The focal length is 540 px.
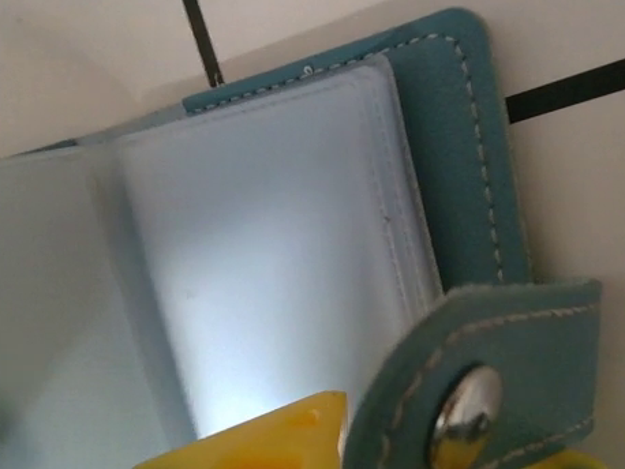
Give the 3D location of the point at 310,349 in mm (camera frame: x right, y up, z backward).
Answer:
(0, -21, -99)

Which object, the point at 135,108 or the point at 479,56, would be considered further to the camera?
the point at 135,108

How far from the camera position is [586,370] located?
0.077 metres

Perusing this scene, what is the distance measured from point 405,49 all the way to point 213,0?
42mm

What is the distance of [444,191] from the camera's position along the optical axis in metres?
0.080

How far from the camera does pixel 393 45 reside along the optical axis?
81 millimetres

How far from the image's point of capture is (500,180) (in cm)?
7.7

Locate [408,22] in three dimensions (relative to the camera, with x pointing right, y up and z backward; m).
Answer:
(0.015, 0.032, -0.079)

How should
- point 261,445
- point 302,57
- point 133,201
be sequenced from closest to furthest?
point 261,445 → point 302,57 → point 133,201

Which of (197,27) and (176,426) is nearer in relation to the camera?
(197,27)

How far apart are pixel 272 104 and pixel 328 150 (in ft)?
0.045

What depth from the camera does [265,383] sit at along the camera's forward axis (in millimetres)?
109

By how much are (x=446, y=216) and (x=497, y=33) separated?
28 millimetres

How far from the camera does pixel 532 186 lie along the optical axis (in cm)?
7.8

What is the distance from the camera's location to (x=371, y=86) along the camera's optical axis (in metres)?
0.079

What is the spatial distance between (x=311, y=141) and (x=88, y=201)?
0.057 m

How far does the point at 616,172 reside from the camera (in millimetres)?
71
